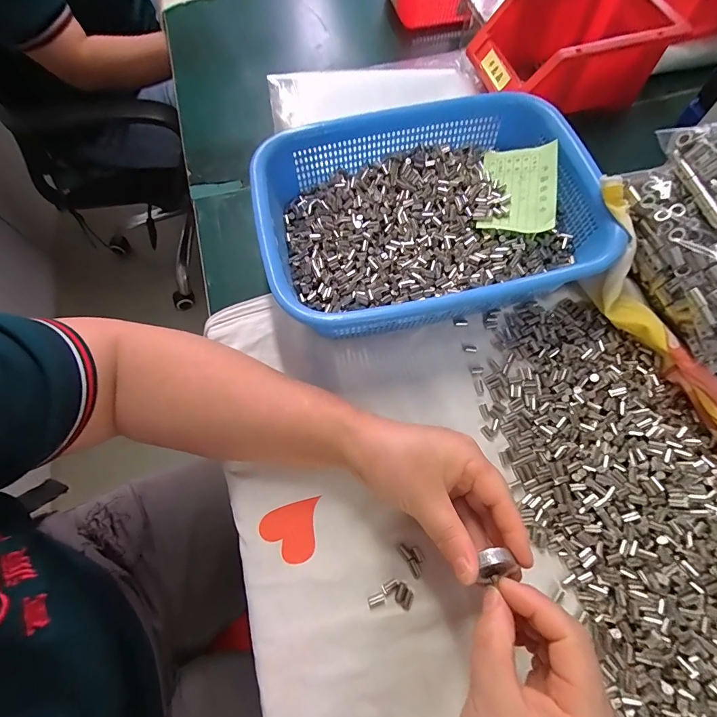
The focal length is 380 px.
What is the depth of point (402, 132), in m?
0.306
